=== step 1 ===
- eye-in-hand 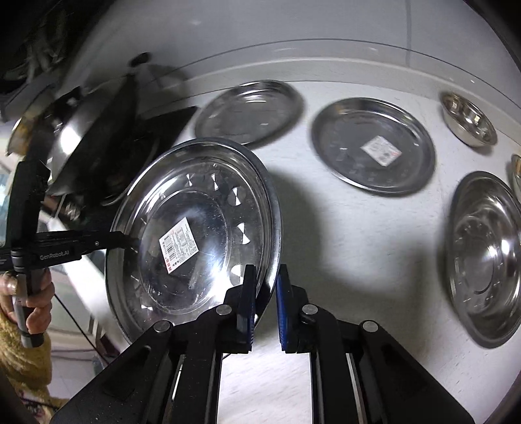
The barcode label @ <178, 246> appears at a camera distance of 0.157 m.
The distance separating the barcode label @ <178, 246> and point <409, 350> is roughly 0.239 m.
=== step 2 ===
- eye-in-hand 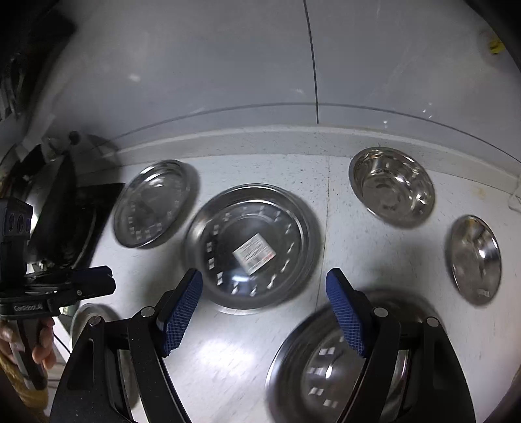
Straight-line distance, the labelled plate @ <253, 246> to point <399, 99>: 0.303 m.
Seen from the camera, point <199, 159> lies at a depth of 0.367 m.
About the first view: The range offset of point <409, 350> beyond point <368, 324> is 0.059 m.
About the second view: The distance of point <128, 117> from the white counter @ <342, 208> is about 0.472 m.
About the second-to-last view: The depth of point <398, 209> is 0.182 m.
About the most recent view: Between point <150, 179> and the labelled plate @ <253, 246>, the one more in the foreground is the labelled plate @ <253, 246>.
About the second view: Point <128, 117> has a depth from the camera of 0.334 m.
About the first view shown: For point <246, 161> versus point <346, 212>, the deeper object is point <346, 212>.
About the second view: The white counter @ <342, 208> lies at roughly 0.257 m from the camera.
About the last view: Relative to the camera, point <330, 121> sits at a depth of 0.274 m.
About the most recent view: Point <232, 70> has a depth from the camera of 0.234 m.
